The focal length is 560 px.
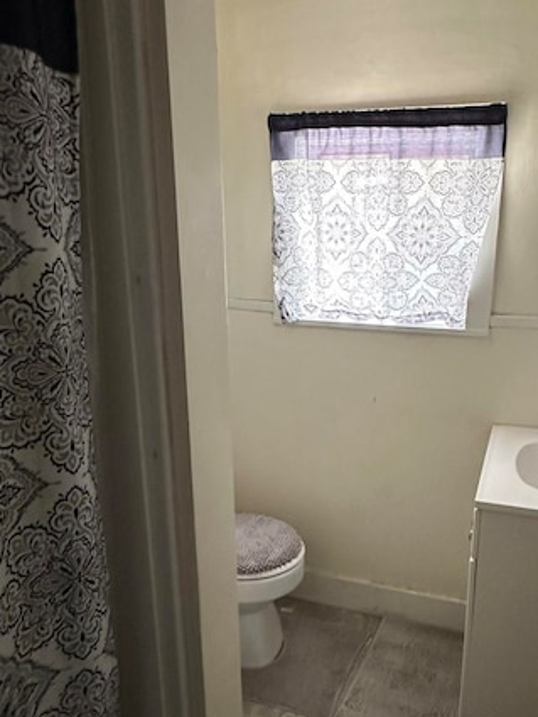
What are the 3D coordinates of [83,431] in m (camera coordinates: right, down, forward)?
(-0.27, 0.12, 0.88)

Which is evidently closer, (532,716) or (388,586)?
(532,716)

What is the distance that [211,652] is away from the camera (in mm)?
1063

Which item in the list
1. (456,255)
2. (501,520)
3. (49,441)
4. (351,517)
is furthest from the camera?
(351,517)

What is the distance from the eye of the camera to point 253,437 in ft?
7.58

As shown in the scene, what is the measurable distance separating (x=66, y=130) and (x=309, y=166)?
4.08 ft

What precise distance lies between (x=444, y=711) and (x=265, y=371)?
52.5 inches

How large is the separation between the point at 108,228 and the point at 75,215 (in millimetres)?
66

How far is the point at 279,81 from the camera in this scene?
2.00 metres

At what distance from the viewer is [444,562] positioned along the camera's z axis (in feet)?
6.59

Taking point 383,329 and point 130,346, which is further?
point 383,329

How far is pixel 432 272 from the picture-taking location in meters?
1.84

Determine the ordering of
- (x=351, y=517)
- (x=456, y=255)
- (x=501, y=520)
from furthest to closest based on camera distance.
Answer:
(x=351, y=517) > (x=456, y=255) > (x=501, y=520)

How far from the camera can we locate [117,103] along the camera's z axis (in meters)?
0.88

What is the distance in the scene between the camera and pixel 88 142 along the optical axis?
3.03 ft

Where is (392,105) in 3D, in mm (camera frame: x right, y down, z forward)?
(421, -821, 1846)

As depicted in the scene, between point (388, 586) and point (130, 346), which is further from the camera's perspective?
point (388, 586)

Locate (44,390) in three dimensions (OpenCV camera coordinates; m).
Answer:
(-0.31, 0.05, 0.84)

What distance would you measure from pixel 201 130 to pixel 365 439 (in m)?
1.42

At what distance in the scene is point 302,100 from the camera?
1.98 m

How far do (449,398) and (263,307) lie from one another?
0.78m

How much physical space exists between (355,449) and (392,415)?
21 cm

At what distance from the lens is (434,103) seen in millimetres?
1796
